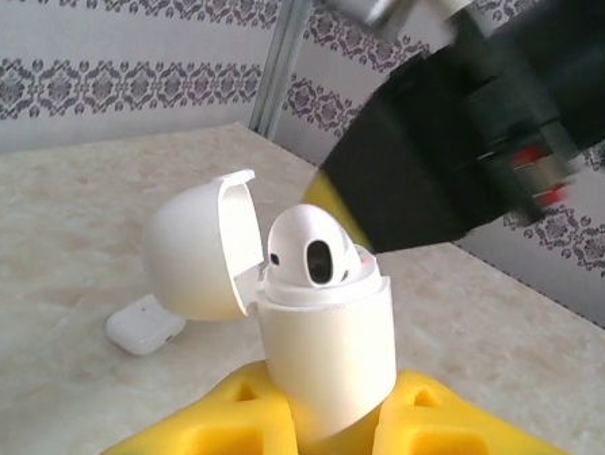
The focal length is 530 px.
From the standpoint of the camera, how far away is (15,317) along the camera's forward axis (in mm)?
418

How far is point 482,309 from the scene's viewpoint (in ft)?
2.081

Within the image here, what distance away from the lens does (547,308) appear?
27.05 inches

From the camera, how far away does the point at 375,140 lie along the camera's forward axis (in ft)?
0.593

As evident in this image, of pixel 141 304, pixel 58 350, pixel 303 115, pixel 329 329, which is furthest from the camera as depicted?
pixel 303 115

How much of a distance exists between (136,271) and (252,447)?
46.1cm

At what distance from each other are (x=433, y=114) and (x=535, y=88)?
0.110 ft

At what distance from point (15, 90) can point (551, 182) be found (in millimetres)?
621

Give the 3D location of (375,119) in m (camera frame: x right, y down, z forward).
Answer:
(0.025, -0.037, 0.180)

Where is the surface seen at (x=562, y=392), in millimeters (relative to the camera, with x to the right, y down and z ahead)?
(268, 170, 537)

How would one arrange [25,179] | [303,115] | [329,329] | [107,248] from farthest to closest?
[303,115], [25,179], [107,248], [329,329]

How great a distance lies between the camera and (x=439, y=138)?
0.584ft

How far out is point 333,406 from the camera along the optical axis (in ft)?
0.250

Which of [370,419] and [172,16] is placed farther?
[172,16]

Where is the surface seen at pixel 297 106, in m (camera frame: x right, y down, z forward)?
(-0.009, -0.219, 0.961)

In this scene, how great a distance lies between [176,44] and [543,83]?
0.683 metres

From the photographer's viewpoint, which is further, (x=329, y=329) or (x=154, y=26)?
(x=154, y=26)

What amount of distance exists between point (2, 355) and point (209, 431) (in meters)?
0.377

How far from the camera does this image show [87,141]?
0.722 metres

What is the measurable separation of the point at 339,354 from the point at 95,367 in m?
0.369

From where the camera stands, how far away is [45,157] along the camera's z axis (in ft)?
2.108

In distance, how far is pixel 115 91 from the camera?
719mm
